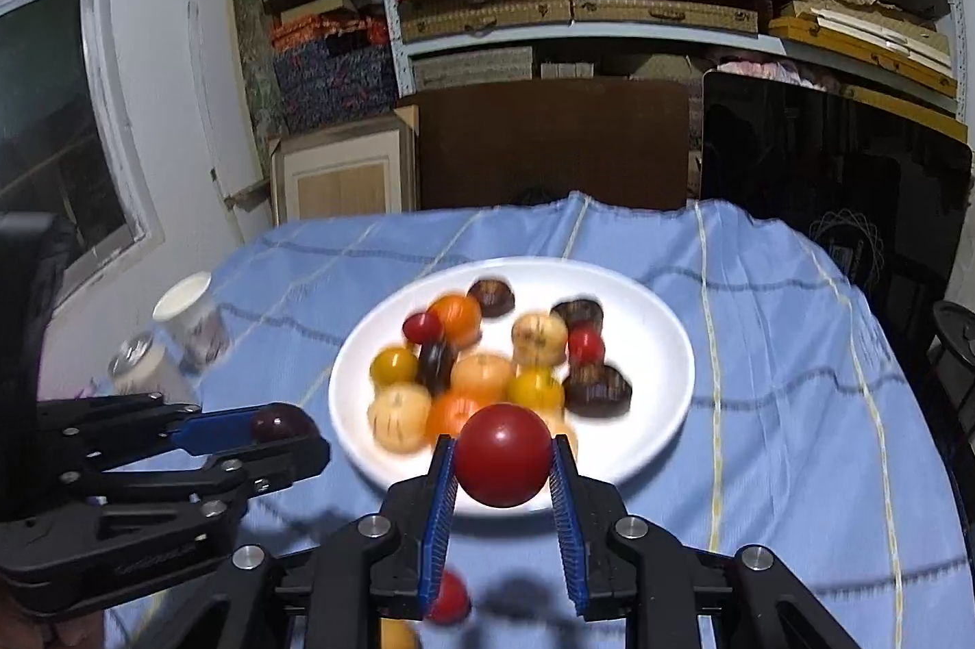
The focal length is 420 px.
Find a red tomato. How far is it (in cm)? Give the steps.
Pixel: (503, 454)
Opposite edges: (487, 504), (517, 407)
Apparent size = √((517 - 487)² + (504 - 407)²) = 102 px
True size ≈ 2.8 cm
Depth = focal length × true size / apparent size = 420 × 2.8 / 102 = 11.5 cm
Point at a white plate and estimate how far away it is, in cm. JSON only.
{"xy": [647, 342], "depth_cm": 31.1}
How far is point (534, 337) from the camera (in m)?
0.298
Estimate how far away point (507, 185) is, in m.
1.244
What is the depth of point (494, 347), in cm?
34.5
